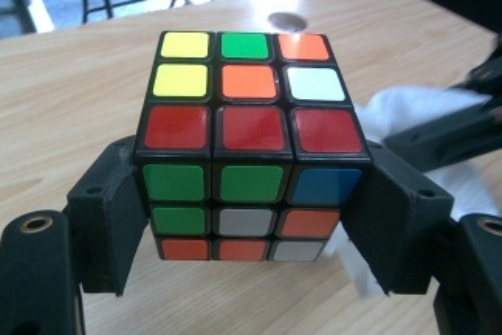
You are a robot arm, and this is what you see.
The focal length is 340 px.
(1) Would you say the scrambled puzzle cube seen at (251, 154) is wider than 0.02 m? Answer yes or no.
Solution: yes
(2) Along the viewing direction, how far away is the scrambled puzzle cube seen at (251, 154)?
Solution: 2.9 in
